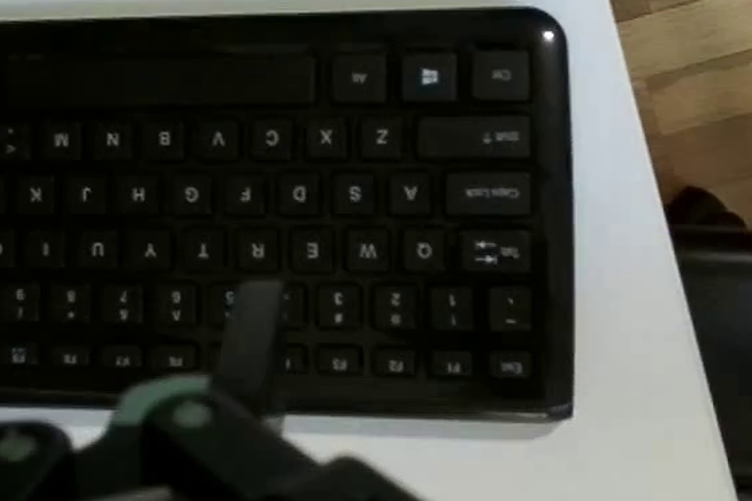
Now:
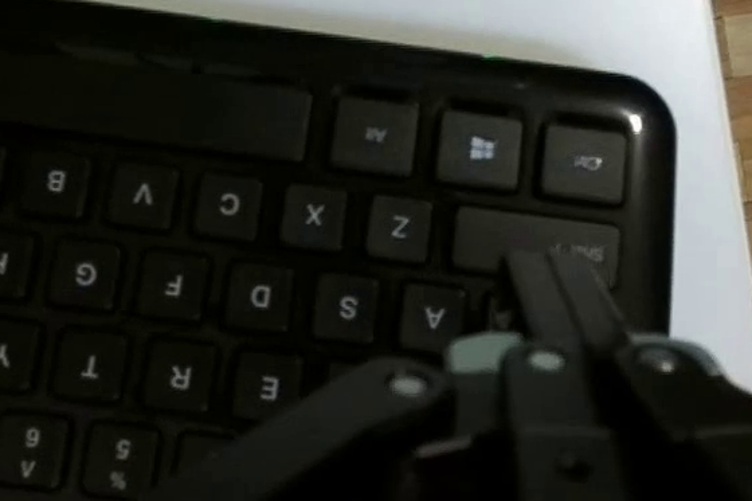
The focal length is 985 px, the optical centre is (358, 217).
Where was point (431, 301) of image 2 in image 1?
[407, 182]
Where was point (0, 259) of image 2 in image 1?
[140, 192]
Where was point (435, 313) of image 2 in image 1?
[411, 190]
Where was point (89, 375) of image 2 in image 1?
[203, 255]
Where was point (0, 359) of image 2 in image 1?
[150, 252]
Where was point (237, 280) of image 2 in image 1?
[283, 185]
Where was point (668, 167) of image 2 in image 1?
[563, 67]
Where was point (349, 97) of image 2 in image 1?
[339, 55]
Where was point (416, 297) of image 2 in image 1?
[400, 181]
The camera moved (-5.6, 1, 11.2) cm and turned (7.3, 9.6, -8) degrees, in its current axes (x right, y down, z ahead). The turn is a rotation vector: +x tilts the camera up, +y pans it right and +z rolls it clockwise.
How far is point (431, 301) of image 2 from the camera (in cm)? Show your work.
Same point in image 1: (407, 182)
Lens distortion: small
Without the rotation = (407, 182) rotated by (-7.3, -9.6, 8) degrees = (237, 303)
Shift in x = 237 - 431 = -194 px
Pixels from centre = 237 - 358 = -121 px
Depth = (focal length × move right - pixels from centre × move ahead) / shift = (985 × (-5.6) - (-121) × 11.2) / (-194) = (-5516 - (-1355.2)) / (-194) = -4160.8 / (-194) = 21.4 cm
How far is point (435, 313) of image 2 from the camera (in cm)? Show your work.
Same point in image 1: (411, 190)
Lens distortion: small
Without the rotation = (411, 190) rotated by (-7.3, -9.6, 8) degrees = (240, 312)
Shift in x = 240 - 435 = -195 px
Pixels from centre = 240 - 358 = -118 px
Depth = (focal length × move right - pixels from centre × move ahead) / shift = (985 × (-5.6) - (-118) × 11.2) / (-195) = (-5516 - (-1321.6)) / (-195) = -4194.4 / (-195) = 21.5 cm
